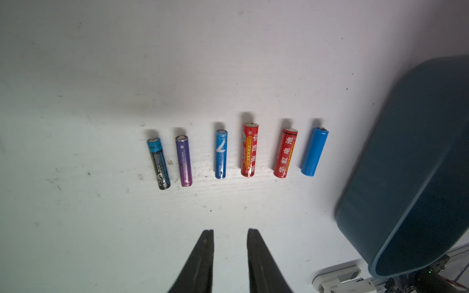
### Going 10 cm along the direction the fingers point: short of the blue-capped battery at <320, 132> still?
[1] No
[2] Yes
1

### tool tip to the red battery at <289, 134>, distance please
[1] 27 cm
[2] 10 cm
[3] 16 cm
2

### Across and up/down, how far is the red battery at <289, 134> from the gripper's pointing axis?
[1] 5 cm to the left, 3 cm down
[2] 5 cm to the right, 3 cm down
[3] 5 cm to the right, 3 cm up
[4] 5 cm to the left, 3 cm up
3

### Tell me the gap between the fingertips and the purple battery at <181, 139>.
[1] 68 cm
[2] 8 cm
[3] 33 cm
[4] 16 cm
2

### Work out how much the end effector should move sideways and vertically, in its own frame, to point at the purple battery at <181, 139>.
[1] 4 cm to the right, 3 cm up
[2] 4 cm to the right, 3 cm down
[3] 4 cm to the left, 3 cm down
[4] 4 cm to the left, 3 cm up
4

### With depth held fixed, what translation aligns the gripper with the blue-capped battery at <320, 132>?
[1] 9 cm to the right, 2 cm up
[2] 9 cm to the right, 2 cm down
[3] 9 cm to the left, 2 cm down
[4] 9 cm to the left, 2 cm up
1

